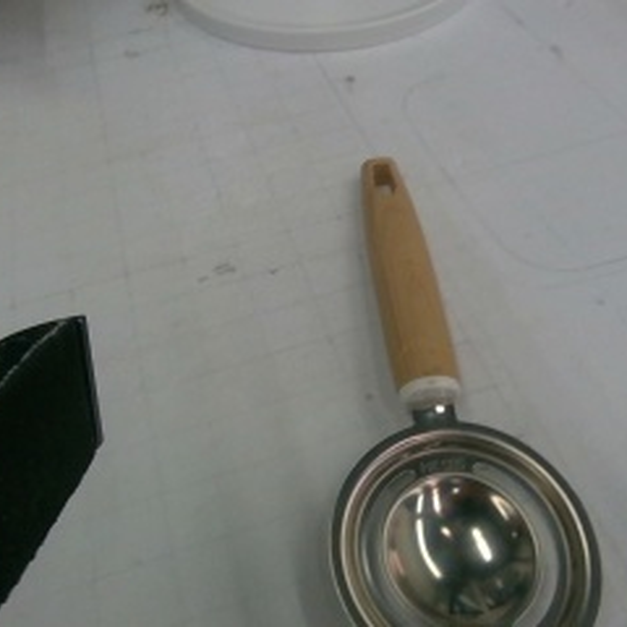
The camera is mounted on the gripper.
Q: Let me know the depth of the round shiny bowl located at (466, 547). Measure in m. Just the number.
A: 0.160
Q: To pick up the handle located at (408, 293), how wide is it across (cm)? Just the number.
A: 2.2
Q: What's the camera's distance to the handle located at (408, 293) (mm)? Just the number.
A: 201
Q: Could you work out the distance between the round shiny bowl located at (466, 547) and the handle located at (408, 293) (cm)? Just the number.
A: 8.4
